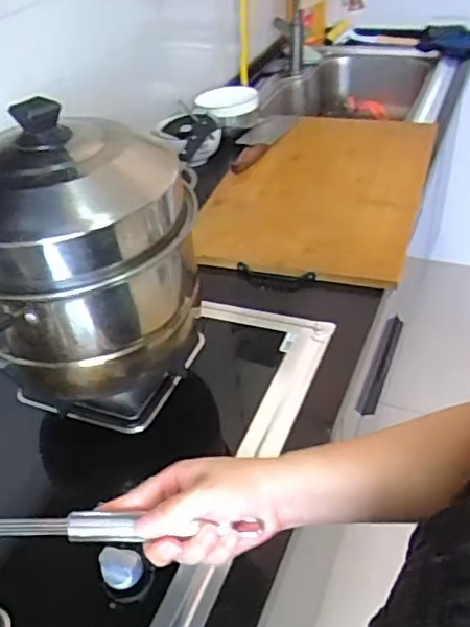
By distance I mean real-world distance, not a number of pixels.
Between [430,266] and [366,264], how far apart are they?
4.211 ft

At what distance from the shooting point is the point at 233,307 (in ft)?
2.989

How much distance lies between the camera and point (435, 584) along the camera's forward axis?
257mm

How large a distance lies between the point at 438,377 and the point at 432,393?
6.3cm

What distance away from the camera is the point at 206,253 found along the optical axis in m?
1.011

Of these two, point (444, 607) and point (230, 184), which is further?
point (230, 184)

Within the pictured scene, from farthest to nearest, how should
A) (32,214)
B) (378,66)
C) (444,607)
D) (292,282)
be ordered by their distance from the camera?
(378,66)
(292,282)
(32,214)
(444,607)

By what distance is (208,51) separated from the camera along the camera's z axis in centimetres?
204.9

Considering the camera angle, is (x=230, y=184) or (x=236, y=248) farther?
(x=230, y=184)

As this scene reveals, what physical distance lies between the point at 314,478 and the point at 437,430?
0.315 feet

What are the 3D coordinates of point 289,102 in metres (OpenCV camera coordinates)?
(0.153, -0.584, 1.713)

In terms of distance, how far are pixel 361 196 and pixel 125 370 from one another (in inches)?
24.35

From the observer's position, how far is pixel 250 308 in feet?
2.984

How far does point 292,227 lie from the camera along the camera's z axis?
104.0cm

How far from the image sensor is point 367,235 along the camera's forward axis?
0.999 m

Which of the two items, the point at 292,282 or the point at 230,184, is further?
the point at 230,184

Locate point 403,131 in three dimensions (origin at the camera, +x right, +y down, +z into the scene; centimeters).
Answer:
(35.4, -38.1, 128.8)

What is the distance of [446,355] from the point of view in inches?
85.97

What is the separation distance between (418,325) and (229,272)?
1.354 meters

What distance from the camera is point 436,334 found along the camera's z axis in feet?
7.114

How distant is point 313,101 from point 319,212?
0.832 metres

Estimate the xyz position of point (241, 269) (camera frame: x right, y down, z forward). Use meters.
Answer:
(0.011, -0.072, 0.991)

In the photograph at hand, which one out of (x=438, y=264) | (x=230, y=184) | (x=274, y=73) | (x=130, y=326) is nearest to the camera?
(x=130, y=326)
